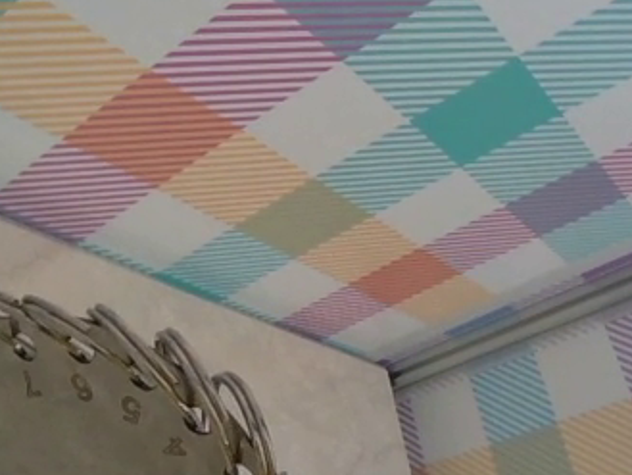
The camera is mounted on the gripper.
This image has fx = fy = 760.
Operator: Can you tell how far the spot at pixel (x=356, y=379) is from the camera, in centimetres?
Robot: The depth is 86.7 cm.
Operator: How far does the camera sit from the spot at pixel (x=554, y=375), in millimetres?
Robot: I'd estimate 893 mm.
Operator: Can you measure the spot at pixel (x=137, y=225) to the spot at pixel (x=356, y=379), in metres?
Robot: roughly 0.362 m
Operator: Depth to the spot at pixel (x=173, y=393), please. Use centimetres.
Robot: Roughly 10.9 cm from the viewpoint.
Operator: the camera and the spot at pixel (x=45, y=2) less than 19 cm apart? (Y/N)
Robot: N
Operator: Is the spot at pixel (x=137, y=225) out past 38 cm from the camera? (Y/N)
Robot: Y
